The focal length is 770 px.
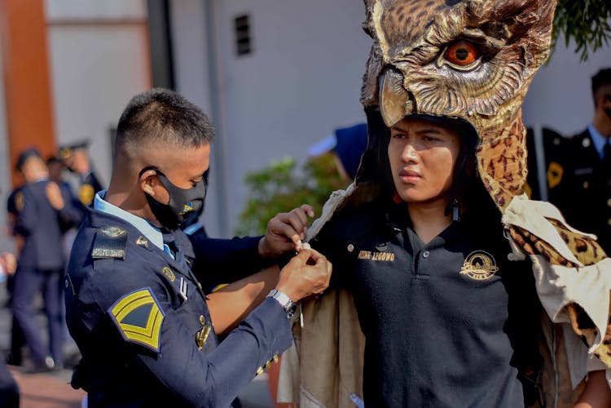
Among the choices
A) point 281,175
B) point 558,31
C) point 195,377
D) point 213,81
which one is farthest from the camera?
point 213,81

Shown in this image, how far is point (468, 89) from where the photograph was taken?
2.30 meters

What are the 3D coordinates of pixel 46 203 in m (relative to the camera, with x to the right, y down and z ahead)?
(-2.50, 0.00, 7.37)

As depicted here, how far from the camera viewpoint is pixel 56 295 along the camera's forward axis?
739 cm

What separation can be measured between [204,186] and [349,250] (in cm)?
53

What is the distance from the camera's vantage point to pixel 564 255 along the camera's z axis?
7.50 feet

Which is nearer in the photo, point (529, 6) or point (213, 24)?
point (529, 6)

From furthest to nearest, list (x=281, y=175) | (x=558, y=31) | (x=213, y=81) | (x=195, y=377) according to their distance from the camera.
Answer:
1. (x=213, y=81)
2. (x=281, y=175)
3. (x=558, y=31)
4. (x=195, y=377)

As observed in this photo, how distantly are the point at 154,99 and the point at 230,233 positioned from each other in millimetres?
8209

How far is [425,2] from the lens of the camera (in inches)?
90.9

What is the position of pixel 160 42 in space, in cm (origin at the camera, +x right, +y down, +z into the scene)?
(-210, -233, 1108)

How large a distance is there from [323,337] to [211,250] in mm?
552

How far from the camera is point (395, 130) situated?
2.46 metres

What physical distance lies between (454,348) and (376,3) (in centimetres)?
110

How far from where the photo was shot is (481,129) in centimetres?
232

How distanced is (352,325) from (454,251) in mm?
525

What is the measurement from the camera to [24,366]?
7.34 metres

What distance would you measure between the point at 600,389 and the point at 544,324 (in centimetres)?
25

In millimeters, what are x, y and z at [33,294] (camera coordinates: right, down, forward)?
(-2551, 845, 7195)

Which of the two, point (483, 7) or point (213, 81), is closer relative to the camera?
point (483, 7)

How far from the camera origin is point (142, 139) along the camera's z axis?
2.43m

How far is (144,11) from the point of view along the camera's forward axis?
1348cm

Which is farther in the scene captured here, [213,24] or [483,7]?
[213,24]
